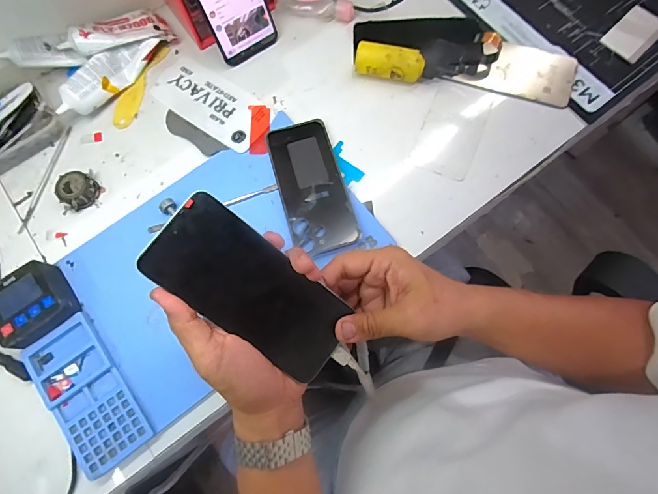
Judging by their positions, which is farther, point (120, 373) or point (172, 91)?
point (172, 91)

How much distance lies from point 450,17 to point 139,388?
1.895ft

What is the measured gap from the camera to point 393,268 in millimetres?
322

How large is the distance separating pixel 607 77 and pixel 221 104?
1.531ft

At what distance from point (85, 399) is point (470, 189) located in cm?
46.1

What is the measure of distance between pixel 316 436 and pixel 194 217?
1.392 ft

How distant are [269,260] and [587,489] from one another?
0.799 feet

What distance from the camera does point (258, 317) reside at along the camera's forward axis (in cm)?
30.7

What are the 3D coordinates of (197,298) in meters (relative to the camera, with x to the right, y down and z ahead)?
(-0.099, 0.038, 0.289)

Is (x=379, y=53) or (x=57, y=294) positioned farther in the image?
(x=379, y=53)

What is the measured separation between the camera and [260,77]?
0.490 metres

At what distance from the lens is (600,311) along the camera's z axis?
0.350 meters

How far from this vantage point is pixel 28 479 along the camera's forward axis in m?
0.374

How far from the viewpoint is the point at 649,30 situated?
47.1 centimetres

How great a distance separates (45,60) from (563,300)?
24.62 inches

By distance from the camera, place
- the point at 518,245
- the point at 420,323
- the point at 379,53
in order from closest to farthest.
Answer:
the point at 420,323, the point at 379,53, the point at 518,245

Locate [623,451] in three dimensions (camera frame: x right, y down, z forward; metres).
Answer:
(0.165, 0.114, 0.216)

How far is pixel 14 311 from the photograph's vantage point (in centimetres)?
38.6

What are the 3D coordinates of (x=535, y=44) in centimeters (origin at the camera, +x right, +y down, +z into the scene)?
(26.1, -25.5, 48.5)

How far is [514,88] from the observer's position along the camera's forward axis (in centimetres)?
46.7

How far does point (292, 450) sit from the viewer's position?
1.026ft

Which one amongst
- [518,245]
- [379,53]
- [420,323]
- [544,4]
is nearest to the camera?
[420,323]

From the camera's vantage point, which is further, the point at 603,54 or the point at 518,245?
the point at 518,245
